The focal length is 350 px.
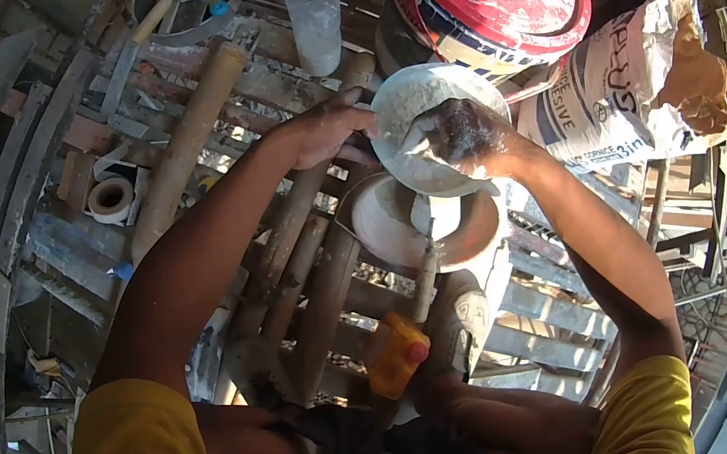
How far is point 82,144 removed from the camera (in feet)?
1.797

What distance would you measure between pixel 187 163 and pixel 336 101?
0.385m

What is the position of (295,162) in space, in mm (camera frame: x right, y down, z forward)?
(-69, -66, 348)

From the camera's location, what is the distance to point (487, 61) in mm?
420

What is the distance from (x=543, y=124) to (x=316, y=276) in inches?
20.95

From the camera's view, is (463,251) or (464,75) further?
(463,251)

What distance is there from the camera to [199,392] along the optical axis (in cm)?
56.8

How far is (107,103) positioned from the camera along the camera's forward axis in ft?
1.897

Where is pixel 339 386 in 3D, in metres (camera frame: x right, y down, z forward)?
(-0.049, 0.350, 0.703)

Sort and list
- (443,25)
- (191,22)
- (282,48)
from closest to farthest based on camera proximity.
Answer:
(443,25)
(191,22)
(282,48)

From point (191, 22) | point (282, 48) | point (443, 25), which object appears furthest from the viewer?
point (282, 48)

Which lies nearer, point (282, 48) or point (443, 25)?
point (443, 25)

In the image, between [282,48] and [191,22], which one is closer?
[191,22]

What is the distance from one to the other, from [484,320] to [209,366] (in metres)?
0.515

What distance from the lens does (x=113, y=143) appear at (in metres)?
0.582

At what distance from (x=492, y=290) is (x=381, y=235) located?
239mm

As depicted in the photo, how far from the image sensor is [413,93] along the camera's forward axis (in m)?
0.411

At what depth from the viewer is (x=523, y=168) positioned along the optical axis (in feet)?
0.917

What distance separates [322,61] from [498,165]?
44.6 cm

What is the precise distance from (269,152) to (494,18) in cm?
31.4

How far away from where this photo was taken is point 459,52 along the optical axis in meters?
0.419

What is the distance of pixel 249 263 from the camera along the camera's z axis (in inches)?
23.47

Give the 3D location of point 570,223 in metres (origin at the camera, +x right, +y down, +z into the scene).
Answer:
(0.189, 0.000, 0.276)
